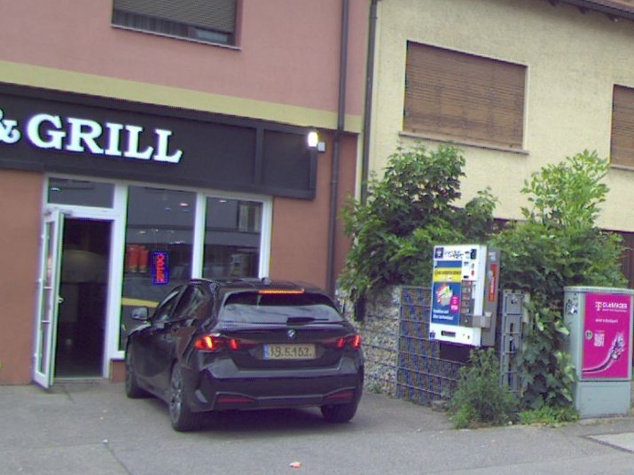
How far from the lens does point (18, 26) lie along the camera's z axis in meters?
12.0

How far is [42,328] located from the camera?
11.2m

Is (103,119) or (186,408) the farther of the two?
(103,119)

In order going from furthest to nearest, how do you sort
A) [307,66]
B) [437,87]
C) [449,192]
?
[437,87], [307,66], [449,192]

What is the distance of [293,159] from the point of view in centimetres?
1329

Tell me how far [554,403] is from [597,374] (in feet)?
1.93

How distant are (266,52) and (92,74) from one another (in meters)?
2.42

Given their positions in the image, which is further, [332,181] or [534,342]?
[332,181]

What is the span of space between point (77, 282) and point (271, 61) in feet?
22.2

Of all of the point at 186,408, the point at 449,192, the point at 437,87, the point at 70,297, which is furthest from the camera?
the point at 70,297

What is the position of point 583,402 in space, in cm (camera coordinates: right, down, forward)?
(285, 171, 902)

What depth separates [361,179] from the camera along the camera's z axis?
13576 millimetres

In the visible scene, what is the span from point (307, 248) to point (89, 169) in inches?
127

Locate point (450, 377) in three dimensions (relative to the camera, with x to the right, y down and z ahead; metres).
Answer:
(1.55, 1.57, 10.00)

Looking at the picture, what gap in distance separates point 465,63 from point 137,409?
799cm

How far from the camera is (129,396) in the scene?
1074cm

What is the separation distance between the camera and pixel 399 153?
40.5 feet

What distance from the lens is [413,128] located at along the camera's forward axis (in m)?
14.2

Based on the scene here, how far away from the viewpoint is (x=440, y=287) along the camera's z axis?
373 inches

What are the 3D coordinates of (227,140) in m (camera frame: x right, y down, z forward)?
(-1.23, -1.34, 12.95)

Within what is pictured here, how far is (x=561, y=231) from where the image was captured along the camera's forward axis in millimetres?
9558

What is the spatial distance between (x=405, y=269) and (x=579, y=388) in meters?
3.07
